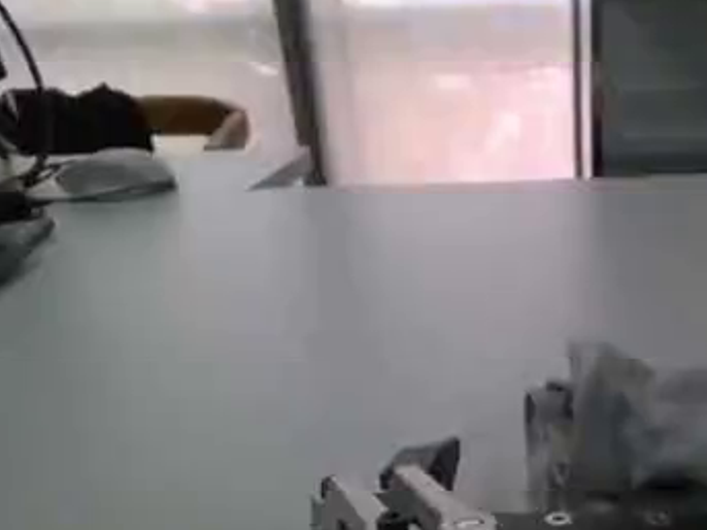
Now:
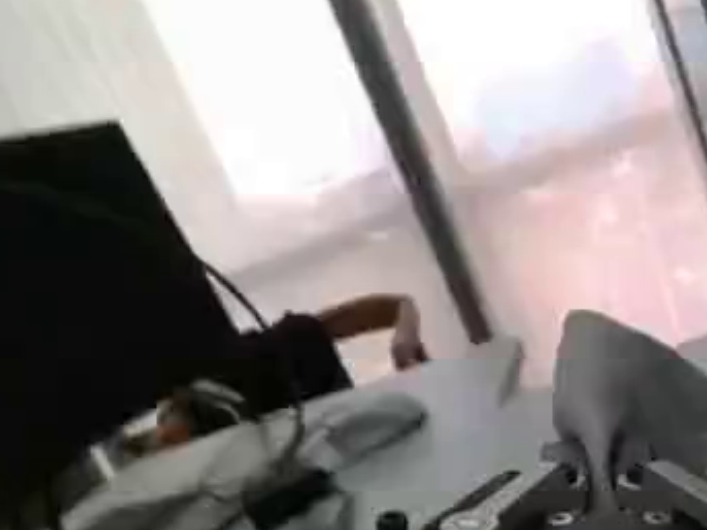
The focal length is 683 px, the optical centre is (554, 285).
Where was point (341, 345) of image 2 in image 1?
[158, 139]
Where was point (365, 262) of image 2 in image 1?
[209, 62]
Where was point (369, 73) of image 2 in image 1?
out of view
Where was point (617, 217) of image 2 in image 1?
[481, 98]
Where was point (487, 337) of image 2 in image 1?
[320, 178]
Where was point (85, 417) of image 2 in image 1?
out of view
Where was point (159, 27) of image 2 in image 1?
out of view
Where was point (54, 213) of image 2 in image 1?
out of view
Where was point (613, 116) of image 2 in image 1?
out of view
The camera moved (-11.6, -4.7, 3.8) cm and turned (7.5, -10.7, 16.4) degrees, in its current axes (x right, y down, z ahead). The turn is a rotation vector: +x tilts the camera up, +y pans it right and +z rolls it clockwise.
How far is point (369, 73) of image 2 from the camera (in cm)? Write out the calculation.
Same point in image 1: out of view, so can't triangulate
Depth by eye ~ 170.7 cm
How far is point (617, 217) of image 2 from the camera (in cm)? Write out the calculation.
Same point in image 1: (481, 98)
Lens distortion: small
Without the rotation = (481, 98) rotated by (-7.5, 10.7, -16.4) degrees = (572, 201)
Disparity in x = 572 - 617 = -45 px
Pixels from centre = 572 - 554 = 18 px
Depth = (focal length * move right - pixels from centre * move ahead) / disparity = (683 * (-11.6) - 18 * 3.8) / (-45) = (-7922.8 - 68.4) / (-45) = -7991.2 / (-45) = 177.6 cm
